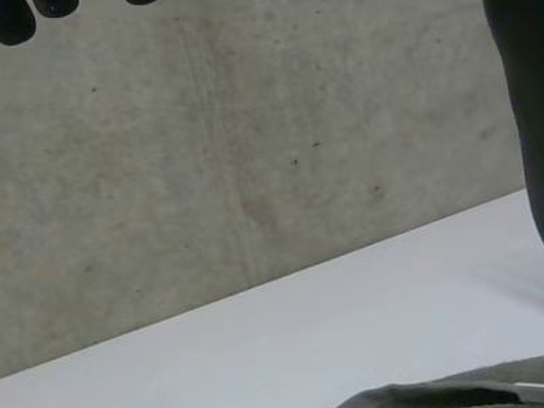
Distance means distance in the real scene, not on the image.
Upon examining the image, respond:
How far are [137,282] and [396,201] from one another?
39.2cm

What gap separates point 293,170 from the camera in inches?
29.50

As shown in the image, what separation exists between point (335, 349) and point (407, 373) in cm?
8.2

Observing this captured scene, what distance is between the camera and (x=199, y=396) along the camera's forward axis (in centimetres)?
53.6

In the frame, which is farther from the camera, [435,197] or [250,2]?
[435,197]

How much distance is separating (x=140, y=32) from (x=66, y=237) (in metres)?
0.273

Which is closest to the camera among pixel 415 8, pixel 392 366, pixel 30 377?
pixel 392 366

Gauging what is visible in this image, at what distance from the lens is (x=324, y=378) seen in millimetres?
525

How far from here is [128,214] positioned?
2.231 feet

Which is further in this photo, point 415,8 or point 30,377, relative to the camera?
point 415,8

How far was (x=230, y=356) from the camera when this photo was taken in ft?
1.952

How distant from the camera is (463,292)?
0.622m

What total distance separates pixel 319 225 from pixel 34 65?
43.4cm

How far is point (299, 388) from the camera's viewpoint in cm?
51.8

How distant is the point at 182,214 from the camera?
0.705m

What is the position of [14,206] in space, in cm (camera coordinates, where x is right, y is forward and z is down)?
(-31.3, 63.0, 0.3)

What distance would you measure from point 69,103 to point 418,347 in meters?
0.476

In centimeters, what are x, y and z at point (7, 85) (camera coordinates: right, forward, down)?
(-31.2, 60.3, -14.0)

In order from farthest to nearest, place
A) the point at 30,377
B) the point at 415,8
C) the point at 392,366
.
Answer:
the point at 415,8 → the point at 30,377 → the point at 392,366

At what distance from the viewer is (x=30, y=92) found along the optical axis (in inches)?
24.15

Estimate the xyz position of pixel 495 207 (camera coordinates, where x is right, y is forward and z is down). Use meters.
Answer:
(0.335, 0.842, 0.004)

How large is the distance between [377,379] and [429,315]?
0.388ft

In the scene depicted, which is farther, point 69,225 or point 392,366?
point 69,225
